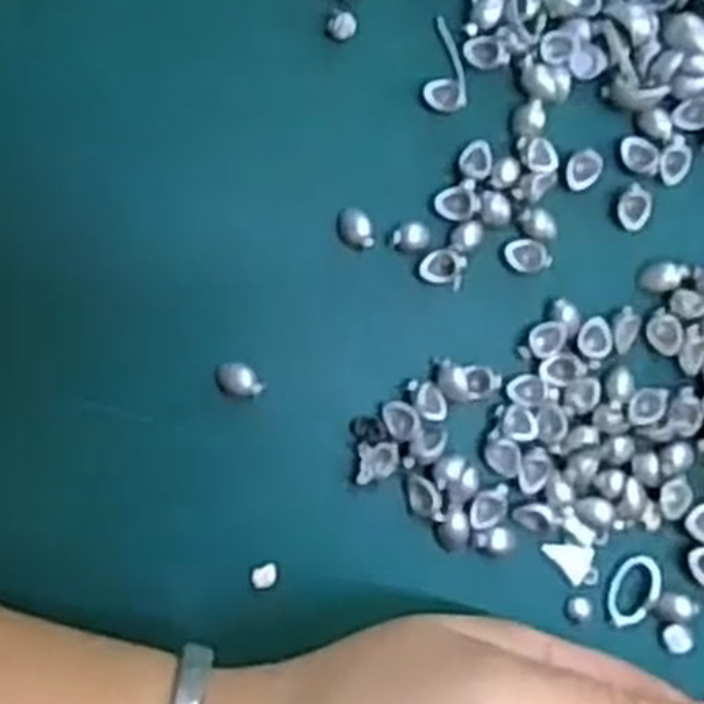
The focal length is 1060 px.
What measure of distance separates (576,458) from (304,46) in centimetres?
11.6

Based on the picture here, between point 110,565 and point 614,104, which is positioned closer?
point 110,565

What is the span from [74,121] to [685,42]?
149 millimetres

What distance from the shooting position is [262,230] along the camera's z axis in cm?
24.9

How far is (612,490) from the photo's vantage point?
0.859 ft

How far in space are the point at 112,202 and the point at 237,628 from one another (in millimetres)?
101

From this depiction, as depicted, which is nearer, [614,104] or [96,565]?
[96,565]

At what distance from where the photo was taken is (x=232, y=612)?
246 mm

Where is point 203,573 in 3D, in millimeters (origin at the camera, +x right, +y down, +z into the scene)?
(-34, 49, 245)

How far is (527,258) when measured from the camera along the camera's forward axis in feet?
0.851

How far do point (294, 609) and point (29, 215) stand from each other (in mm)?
108

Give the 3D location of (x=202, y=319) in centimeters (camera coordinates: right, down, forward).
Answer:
(-3.5, -0.8, 24.5)

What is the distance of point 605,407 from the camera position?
0.858 ft

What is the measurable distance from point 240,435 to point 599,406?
0.278ft

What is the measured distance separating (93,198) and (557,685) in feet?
0.459

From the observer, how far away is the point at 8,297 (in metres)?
0.232

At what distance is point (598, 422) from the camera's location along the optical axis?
0.855ft

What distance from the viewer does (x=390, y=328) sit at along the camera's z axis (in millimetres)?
255

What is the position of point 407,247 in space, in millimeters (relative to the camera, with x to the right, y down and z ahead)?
(13, -25, 253)

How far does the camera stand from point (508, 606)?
26.0 cm
